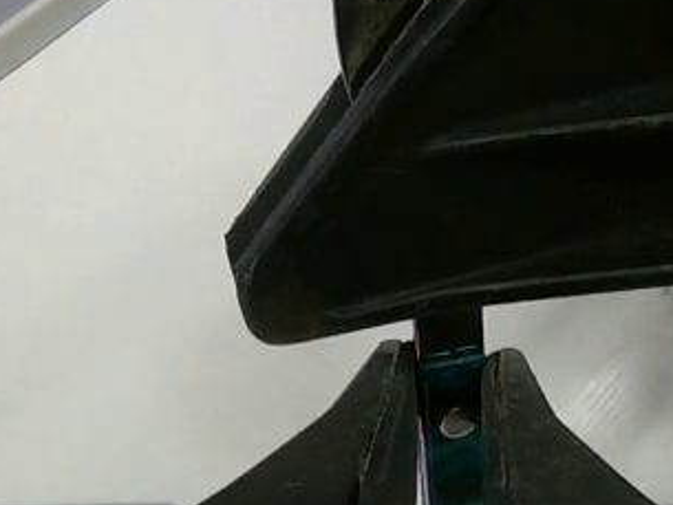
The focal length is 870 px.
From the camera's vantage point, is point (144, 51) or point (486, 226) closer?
point (486, 226)

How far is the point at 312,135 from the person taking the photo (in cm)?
13.1

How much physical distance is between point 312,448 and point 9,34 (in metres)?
0.608

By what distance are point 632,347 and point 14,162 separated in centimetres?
39.7

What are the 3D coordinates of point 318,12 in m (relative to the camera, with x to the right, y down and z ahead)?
(-0.010, -0.160, 0.587)

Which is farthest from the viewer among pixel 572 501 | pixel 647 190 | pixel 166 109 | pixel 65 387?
pixel 166 109

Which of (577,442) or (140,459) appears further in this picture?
(140,459)

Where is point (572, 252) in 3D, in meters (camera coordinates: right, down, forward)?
(0.034, 0.000, 0.123)

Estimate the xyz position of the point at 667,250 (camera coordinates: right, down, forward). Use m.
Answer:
(0.048, 0.000, 0.121)

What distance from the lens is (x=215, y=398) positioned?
0.490 metres

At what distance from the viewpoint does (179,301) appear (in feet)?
1.702

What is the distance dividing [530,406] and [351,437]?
0.078ft

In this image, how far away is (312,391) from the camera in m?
0.480

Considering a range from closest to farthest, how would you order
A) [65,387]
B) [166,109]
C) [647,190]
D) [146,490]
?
1. [647,190]
2. [146,490]
3. [65,387]
4. [166,109]

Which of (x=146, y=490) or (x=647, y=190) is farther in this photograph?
(x=146, y=490)

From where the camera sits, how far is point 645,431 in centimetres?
43.3

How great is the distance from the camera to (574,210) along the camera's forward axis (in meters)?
0.120

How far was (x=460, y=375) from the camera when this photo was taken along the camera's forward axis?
134mm

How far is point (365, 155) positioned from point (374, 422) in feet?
0.121

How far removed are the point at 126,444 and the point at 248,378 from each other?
7.2 cm

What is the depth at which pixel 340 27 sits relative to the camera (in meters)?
0.131

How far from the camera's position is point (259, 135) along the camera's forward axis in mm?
555

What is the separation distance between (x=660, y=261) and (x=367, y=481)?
0.060 meters
